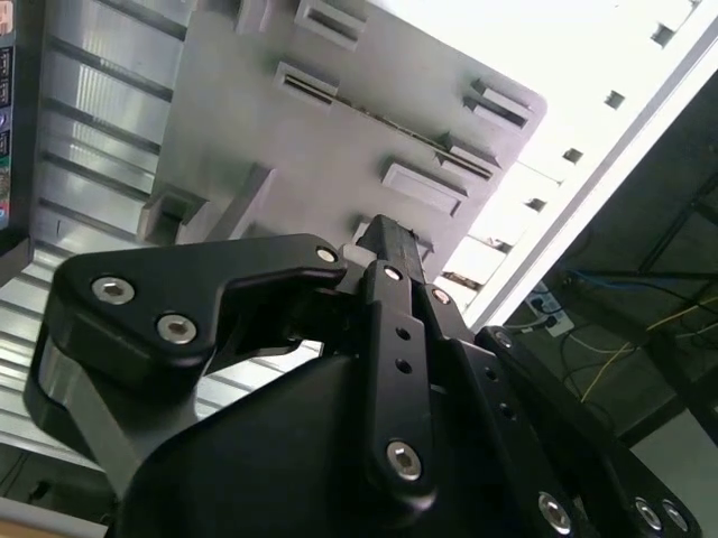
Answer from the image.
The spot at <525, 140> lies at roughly 29 cm from the camera.
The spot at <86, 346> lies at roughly 7 cm from the camera.
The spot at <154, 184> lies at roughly 31 cm from the camera.
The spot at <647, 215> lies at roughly 119 cm from the camera.
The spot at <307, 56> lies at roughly 26 cm from the camera.
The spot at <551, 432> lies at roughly 10 cm from the camera.
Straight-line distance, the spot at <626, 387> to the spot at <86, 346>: 182 cm.
